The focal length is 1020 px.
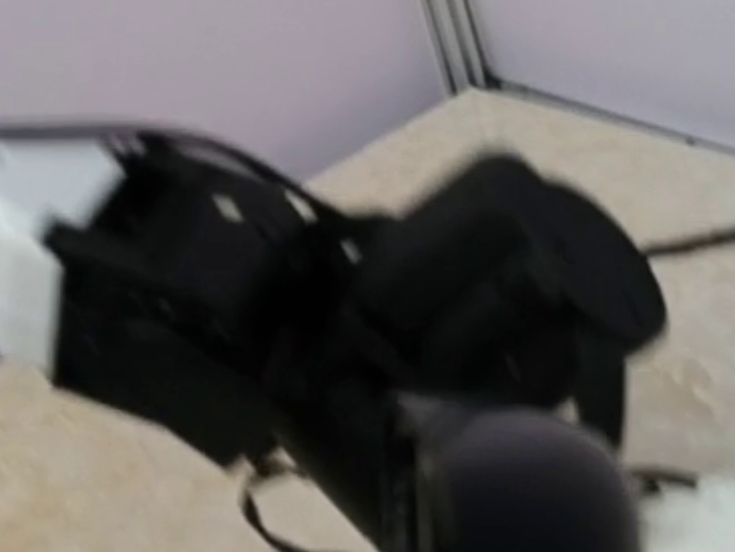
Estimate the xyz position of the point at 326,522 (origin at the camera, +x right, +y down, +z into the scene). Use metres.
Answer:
(-0.022, 0.133, 0.544)

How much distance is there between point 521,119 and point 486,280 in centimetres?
63.7

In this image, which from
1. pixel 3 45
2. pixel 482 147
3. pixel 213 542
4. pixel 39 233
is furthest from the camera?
pixel 482 147

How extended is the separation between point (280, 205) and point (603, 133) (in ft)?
1.805

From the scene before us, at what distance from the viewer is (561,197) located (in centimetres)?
29.0

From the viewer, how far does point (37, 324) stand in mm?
291

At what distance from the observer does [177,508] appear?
58.7cm

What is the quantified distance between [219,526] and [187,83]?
0.445m

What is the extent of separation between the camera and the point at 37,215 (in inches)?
11.11

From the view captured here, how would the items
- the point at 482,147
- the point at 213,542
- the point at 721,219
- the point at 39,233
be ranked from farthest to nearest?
the point at 482,147 → the point at 721,219 → the point at 213,542 → the point at 39,233

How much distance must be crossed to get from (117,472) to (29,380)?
0.554ft

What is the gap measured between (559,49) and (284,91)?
0.252 m

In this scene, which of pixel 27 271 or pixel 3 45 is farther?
pixel 3 45

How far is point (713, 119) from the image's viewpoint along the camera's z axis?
2.574 feet

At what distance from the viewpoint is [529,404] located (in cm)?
28.1

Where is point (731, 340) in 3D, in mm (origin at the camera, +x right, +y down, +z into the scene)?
(207, 36, 569)

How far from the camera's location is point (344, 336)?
0.288m

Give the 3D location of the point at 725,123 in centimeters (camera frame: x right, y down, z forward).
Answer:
(27.9, -11.8, 77.6)

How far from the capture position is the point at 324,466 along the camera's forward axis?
309 mm

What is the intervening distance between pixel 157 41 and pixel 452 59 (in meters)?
0.308

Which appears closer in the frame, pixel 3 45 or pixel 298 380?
pixel 298 380

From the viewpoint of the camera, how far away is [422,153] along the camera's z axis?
34.94 inches
